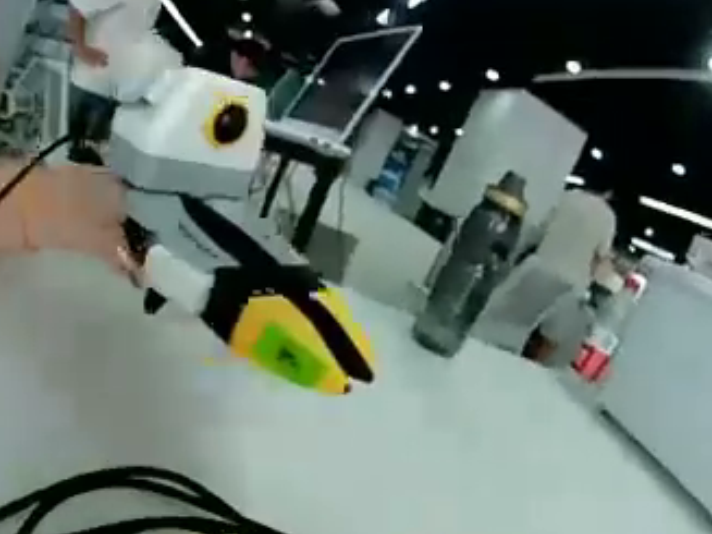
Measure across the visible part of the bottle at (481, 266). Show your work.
Real size: about 7.8 cm
Edges: (449, 250), (504, 277)
Size in the image = sqrt((504 - 449)^2 + (277 - 250)^2) = 61 px
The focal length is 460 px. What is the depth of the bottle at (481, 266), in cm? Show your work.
Distance from the camera = focal length * real size / size in the image = 460 * 7.8 / 61 = 58.8 cm
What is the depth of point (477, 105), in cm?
464.5
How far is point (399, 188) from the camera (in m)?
5.268
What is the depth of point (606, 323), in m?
0.704
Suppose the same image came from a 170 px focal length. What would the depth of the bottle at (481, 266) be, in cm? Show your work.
Distance from the camera = focal length * real size / size in the image = 170 * 7.8 / 61 = 21.7 cm
